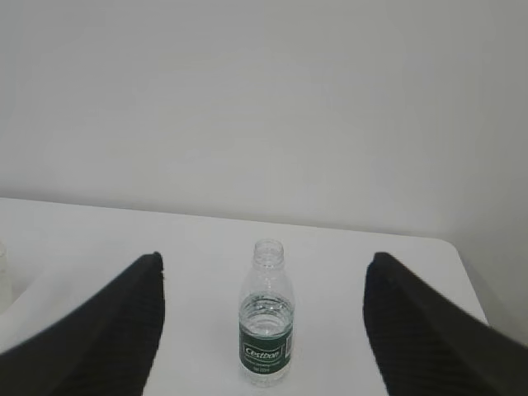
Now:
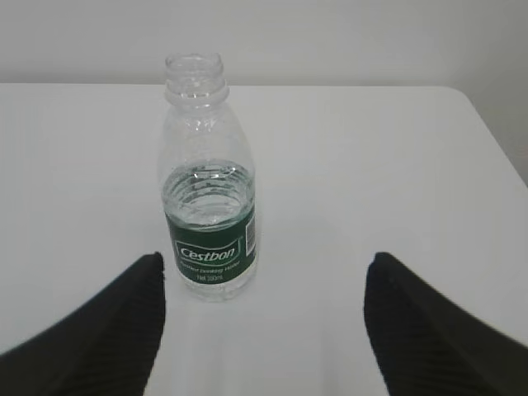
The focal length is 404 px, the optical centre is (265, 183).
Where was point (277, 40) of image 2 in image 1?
[315, 196]
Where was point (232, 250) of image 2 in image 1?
[277, 352]
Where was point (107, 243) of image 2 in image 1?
[192, 338]
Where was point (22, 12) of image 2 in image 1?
[146, 166]
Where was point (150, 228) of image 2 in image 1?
[220, 330]
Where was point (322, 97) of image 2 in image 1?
[346, 238]
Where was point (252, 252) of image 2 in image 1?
[289, 355]
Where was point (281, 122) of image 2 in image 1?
[314, 256]
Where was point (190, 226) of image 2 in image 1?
[253, 334]
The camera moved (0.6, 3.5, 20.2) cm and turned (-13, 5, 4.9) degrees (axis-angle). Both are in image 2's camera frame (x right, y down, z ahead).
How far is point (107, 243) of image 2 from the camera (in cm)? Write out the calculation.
Same point in image 1: (192, 338)
Lens distortion: small
Corrected for the turn = (192, 338) rotated by (13, -5, -4.9) degrees = (170, 248)
Shift in x = 170 - 107 = 63 px
Pixels from centre = 170 - 265 = -95 px
Depth = (focal length * move right - pixels from centre * move ahead) / shift = (404 * 0.6 - (-95) * 20.2) / 63 = (242.4 - (-1919)) / 63 = 2161.4 / 63 = 34.3 cm
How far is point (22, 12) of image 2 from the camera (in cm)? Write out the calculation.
Same point in image 1: (146, 166)
Lens distortion: small
Corrected for the turn = (146, 166) rotated by (13, -5, -4.9) degrees = (96, 82)
Shift in x = 96 - 22 = 74 px
Pixels from centre = 96 - 265 = -169 px
Depth = (focal length * move right - pixels from centre * move ahead) / shift = (404 * 0.6 - (-169) * 20.2) / 74 = (242.4 - (-3413.8)) / 74 = 3656.2 / 74 = 49.4 cm
